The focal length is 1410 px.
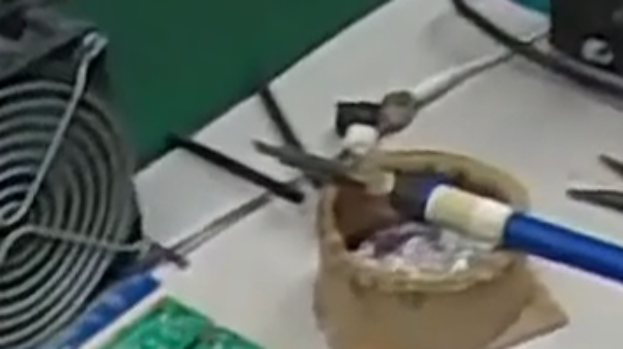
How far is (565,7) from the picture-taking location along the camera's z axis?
684 millimetres

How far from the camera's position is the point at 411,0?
734 mm

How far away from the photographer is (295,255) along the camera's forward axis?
0.595m

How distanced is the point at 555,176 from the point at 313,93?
125 mm

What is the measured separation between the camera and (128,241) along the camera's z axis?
0.585 m

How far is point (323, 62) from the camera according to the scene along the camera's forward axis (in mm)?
693

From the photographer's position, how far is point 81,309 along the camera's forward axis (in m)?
0.571

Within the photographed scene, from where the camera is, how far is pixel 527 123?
658mm

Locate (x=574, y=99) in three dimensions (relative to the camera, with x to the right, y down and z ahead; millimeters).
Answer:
(125, -36, 666)

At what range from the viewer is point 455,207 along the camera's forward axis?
21.02 inches

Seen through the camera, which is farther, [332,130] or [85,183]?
[332,130]

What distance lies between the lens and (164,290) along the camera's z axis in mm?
594

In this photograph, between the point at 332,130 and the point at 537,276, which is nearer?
the point at 537,276

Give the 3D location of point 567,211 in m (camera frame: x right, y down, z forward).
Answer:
(0.112, 0.016, 0.608)

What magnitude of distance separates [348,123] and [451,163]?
0.291 ft

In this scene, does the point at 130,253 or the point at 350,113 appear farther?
the point at 350,113

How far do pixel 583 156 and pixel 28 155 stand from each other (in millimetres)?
253

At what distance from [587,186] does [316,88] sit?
14.0 centimetres

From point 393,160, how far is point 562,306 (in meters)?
0.090

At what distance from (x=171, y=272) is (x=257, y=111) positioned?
0.102m

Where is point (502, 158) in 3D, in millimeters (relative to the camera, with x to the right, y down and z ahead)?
(88, -7, 643)
